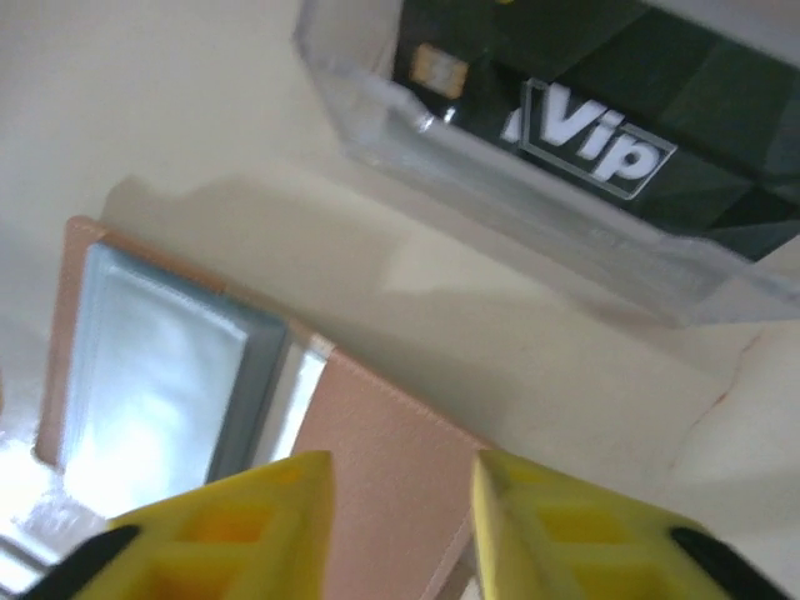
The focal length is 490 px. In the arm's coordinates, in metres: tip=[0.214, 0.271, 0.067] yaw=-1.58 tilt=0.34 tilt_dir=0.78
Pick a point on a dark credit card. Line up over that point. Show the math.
Dark credit card: pixel (588, 138)
Where the gripper would land: (448, 374)
Error right in the picture ≈ 0.030 m
Error up in the picture ≈ 0.062 m
Picture right, in the arm's axes = (cos(yaw), sin(yaw)) = (cos(-1.58), sin(-1.58)) = (-0.009, -1.000)
Picture up, in the arm's axes = (-sin(yaw), cos(yaw)) = (1.000, -0.009)
Move = error right × picture right + error up × picture up = 0.030 × (-0.009, -1.000) + 0.062 × (1.000, -0.009) = (0.062, -0.031) m
Goal = tip + move = (0.214, 0.271) + (0.062, -0.031) = (0.276, 0.240) m
Length of the move = √(0.062² + (-0.031)²) = 0.069 m
Lined up already (within 0.02 m)? 0.069 ≥ 0.02, so no
